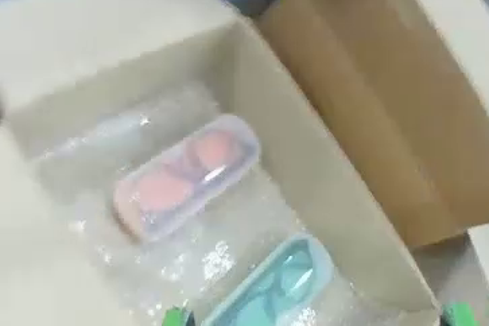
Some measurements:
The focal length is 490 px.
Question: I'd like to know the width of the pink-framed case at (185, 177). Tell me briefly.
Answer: I'd estimate 6.2 cm.

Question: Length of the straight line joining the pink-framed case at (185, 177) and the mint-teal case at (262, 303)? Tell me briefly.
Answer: Best guess: 13.6 cm.

